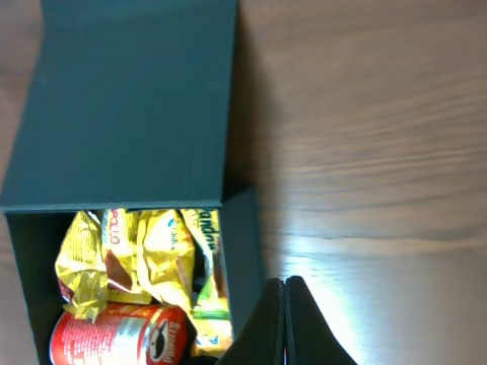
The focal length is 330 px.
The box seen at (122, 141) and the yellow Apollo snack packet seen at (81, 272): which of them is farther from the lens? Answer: I think the yellow Apollo snack packet.
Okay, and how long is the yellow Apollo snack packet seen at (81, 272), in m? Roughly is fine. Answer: close to 0.09m
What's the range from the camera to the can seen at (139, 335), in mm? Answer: 285mm.
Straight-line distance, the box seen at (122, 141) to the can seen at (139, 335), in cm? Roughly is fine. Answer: 17cm
